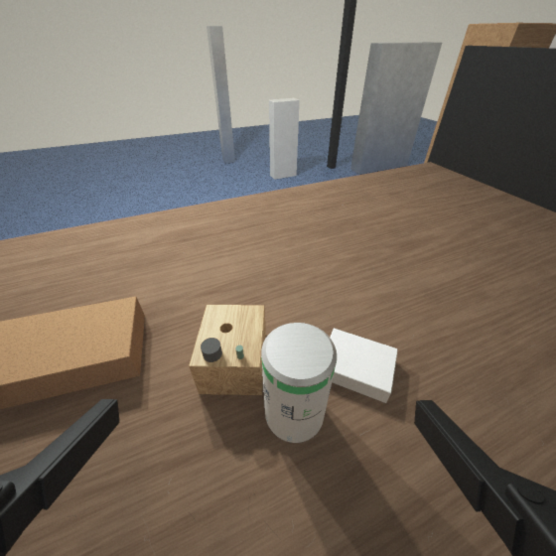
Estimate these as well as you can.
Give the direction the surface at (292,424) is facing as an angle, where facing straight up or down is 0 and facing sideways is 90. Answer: 90°
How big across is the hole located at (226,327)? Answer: 0.6 inches
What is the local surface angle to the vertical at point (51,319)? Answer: 90°
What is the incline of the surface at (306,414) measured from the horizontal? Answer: 90°
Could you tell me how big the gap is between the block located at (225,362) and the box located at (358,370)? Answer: 2.7 inches
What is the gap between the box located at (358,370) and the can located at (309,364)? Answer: 0.9 inches
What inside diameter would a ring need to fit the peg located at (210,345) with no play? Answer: 0.8 inches
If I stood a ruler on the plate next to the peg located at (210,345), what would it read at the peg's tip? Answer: 0.6 inches
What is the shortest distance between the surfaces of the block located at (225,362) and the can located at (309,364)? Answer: 0.4 inches
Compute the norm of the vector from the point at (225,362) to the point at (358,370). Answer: 6.2 inches
